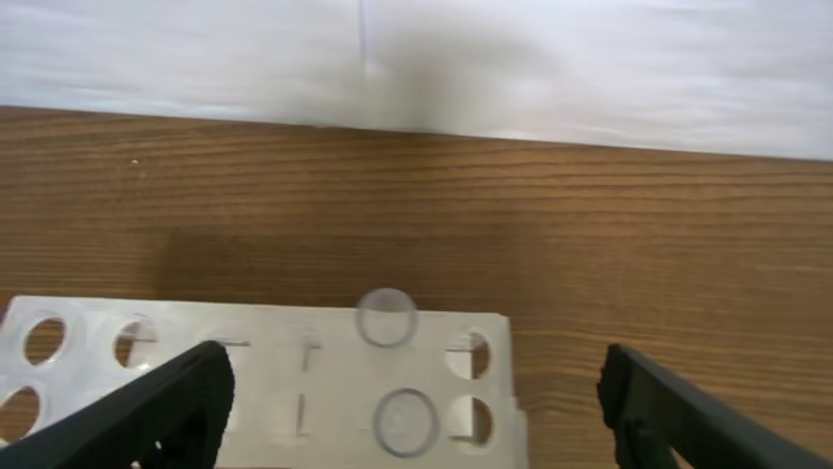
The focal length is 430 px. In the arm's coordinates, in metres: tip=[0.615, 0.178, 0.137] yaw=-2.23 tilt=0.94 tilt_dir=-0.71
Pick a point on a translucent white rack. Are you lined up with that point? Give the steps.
Translucent white rack: pixel (357, 390)
Spot straight below the gripper: (404, 393)
Gap right in the image: about -0.016 m
Gap up in the image: about 0.001 m
Image right, in the arm's axes = (cos(yaw), sin(yaw)) = (cos(-2.23), sin(-2.23)) = (-0.612, -0.790)
Image up, in the arm's axes = (-sin(yaw), cos(yaw)) = (0.790, -0.612)
Move = gap right * image right + gap up * image up = -0.016 * (-0.612, -0.790) + 0.001 * (0.790, -0.612) = (0.011, 0.012) m
Target = tip + move = (0.615, 0.178) + (0.011, 0.012) = (0.626, 0.190) m
Distance to move = sqrt(0.011^2 + 0.012^2) = 0.016 m
Lined up (within 0.02 m)? 0.016 < 0.02, so yes
